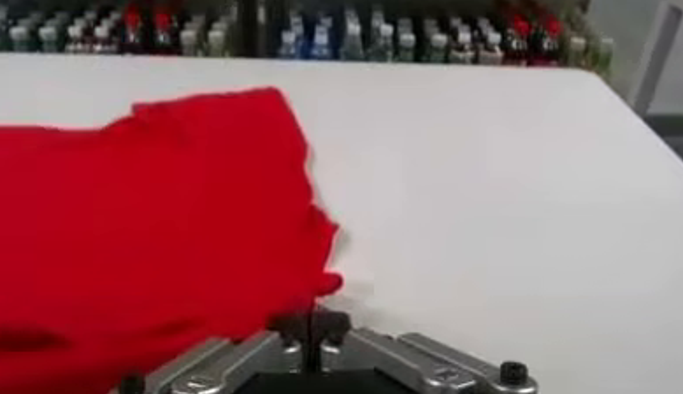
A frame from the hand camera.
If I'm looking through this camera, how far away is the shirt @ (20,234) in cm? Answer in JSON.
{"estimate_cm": 40.3}
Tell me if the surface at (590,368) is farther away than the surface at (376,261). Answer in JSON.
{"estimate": false}
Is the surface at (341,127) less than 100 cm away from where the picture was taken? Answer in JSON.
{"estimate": true}
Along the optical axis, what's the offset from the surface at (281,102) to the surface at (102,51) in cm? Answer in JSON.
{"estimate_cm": 88.4}
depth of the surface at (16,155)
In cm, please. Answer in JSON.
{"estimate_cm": 49.0}
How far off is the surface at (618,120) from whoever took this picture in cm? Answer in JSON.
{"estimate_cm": 61.1}
